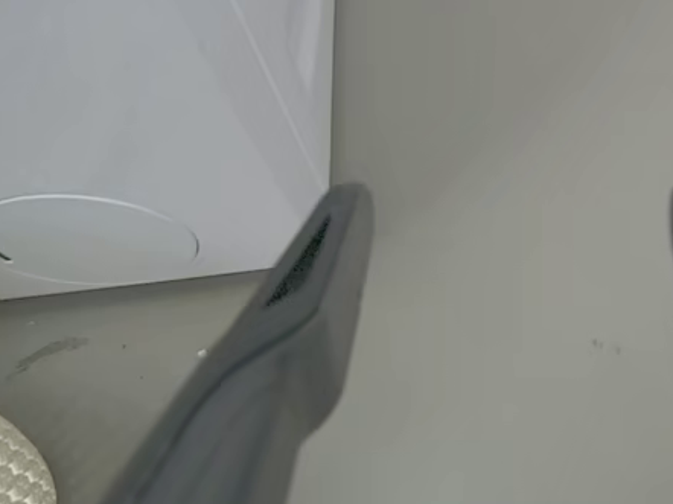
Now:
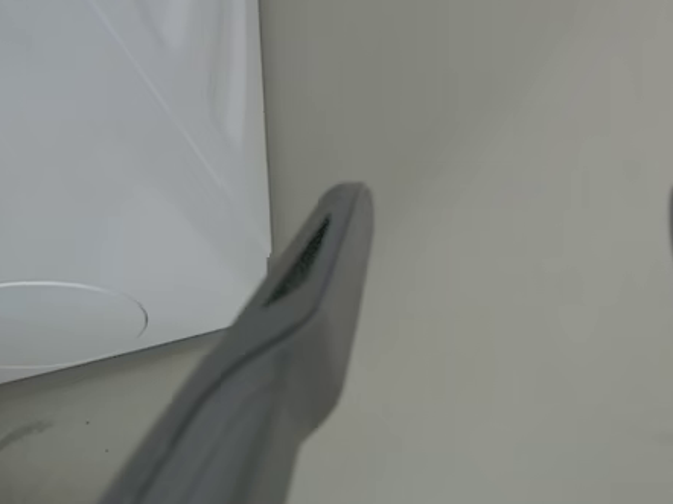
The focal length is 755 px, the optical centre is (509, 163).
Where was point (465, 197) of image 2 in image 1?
[532, 164]
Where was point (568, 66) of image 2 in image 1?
[655, 40]
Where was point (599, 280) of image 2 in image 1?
[666, 270]
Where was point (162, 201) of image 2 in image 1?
[232, 130]
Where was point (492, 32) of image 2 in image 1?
out of view
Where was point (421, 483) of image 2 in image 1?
[458, 456]
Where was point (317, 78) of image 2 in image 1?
[390, 21]
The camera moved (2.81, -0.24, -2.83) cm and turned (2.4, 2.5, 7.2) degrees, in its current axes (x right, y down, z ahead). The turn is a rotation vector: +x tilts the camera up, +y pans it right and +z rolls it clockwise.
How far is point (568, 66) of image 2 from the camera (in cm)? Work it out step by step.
In image 1: (655, 40)
Lens distortion: small
Corrected for the turn = (655, 40) rotated by (-2.4, -2.5, -7.2) degrees = (606, 58)
Shift in x = 606 - 568 = 38 px
Pixels from centre = 606 - 509 = 97 px
Depth = (focal length * move right - pixels from centre * move ahead) / shift = (755 * 2.81 - 97 * (-2.83)) / 38 = (2121.55 - (-274.51)) / 38 = 2396.06 / 38 = 63.1 cm
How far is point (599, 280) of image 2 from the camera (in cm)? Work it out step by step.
In image 1: (666, 270)
Lens distortion: small
Corrected for the turn = (666, 270) rotated by (-2.4, -2.5, -7.2) degrees = (647, 283)
Shift in x = 647 - 599 = 48 px
Pixels from centre = 647 - 509 = 138 px
Depth = (focal length * move right - pixels from centre * move ahead) / shift = (755 * 2.81 - 138 * (-2.83)) / 48 = (2121.55 - (-390.54)) / 48 = 2512.09 / 48 = 52.3 cm
